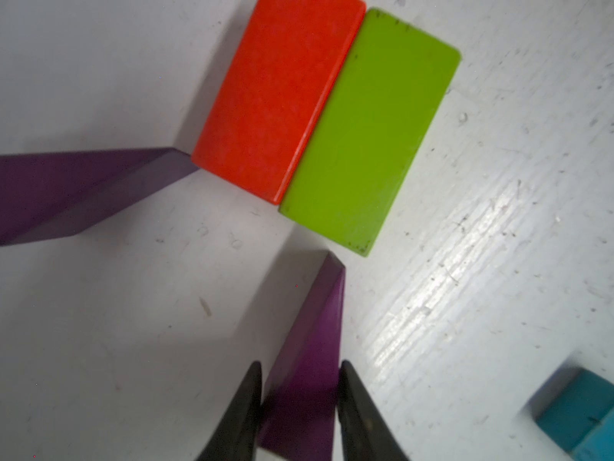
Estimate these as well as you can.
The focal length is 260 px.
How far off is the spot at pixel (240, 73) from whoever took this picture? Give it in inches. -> 2.9 in
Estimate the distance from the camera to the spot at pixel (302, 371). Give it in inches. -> 3.2 in
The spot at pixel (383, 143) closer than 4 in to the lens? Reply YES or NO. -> YES
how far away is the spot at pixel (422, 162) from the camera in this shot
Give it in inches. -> 4.0 in
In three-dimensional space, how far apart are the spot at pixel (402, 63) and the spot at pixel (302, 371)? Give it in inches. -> 3.5 in
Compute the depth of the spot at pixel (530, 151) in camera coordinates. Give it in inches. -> 4.0 in
